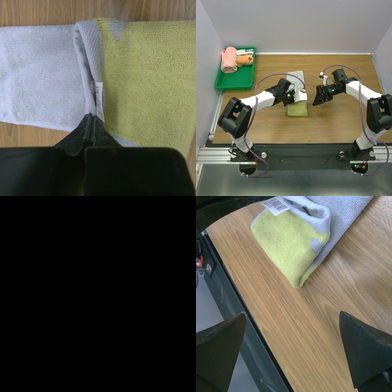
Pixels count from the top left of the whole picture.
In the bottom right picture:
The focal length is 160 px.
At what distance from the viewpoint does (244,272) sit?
0.36 meters

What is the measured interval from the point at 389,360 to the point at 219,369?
3.74 inches

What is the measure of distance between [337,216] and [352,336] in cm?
14.0

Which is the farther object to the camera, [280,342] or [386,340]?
[280,342]

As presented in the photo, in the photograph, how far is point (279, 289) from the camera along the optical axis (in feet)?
0.96

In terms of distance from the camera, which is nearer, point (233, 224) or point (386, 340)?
point (386, 340)

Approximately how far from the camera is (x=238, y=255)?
36.6 centimetres

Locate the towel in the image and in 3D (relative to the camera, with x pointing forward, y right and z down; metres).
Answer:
(288, 236), at (0.220, -0.007, -0.077)

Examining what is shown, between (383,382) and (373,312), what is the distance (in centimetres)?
12.5

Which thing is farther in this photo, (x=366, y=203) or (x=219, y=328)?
(x=366, y=203)

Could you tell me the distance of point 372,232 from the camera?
169mm

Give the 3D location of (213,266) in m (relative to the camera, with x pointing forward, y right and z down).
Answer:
(0.455, -0.226, -0.078)

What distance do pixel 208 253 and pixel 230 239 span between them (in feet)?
0.42

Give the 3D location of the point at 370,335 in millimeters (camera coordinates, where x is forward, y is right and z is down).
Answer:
(89, 43, 23)

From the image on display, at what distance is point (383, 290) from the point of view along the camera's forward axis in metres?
0.17

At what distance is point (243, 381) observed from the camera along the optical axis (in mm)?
481

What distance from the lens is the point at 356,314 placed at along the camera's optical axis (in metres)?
0.20

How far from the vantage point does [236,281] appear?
0.39 m
